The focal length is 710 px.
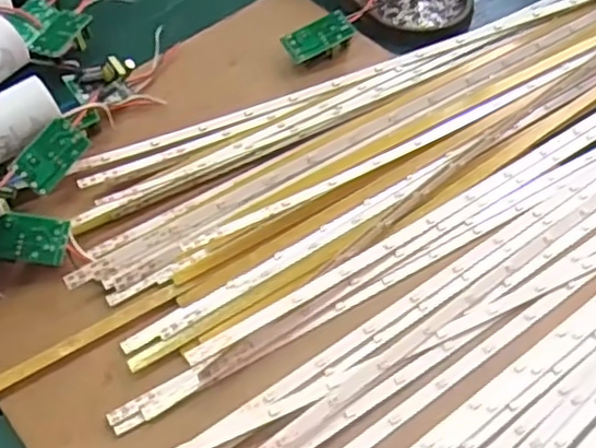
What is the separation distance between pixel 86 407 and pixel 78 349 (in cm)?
2.7

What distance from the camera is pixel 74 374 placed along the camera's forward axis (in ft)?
0.961

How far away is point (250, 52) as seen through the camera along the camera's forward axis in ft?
1.314

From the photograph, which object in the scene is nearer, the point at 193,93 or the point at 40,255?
the point at 40,255

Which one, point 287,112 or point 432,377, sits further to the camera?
point 287,112

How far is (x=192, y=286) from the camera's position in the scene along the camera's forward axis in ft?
1.017

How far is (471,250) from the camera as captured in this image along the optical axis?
32.0 cm

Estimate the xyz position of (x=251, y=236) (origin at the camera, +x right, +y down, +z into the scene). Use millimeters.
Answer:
(-21, 6, 322)

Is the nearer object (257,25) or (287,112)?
(287,112)

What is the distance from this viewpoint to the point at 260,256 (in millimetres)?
318

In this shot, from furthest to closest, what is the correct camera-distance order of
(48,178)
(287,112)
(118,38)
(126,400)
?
(118,38) → (287,112) → (48,178) → (126,400)

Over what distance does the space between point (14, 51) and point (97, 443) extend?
0.658 ft

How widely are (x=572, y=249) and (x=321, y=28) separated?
0.179 meters

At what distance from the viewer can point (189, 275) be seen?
31.2 centimetres

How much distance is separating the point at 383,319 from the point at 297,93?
14.1 centimetres

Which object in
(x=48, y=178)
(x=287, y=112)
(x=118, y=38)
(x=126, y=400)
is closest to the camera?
(x=126, y=400)

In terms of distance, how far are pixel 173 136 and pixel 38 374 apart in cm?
13.5

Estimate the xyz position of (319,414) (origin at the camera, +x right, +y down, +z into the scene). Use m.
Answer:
(0.008, 0.072, 0.271)

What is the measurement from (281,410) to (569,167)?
0.611 ft

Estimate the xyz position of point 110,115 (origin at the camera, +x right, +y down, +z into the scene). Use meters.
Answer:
(-0.097, -0.056, 0.367)

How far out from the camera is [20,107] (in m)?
0.330

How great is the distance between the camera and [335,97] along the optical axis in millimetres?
373

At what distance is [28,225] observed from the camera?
316 millimetres
